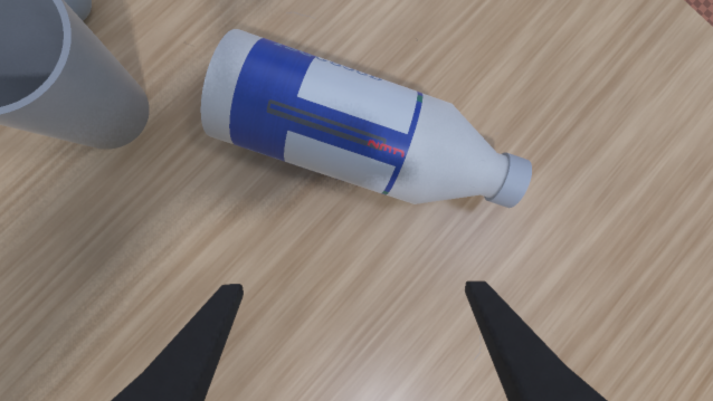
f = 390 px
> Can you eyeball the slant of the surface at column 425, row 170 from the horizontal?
about 33°
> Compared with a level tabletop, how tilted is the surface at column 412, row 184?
about 53°
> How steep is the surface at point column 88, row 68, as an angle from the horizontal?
about 85°
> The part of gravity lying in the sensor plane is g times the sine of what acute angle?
about 7°
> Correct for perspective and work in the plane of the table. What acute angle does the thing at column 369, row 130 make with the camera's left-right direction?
about 18°
